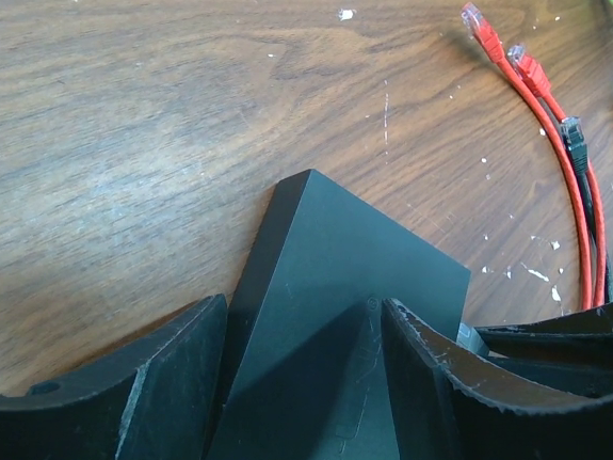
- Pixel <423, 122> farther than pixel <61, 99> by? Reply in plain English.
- That's about 0.092 m.
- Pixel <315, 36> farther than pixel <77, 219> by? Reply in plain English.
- That's about 0.059 m.
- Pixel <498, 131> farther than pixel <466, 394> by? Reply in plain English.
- That's about 0.199 m.
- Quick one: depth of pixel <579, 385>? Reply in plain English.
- 0.154 m or so.
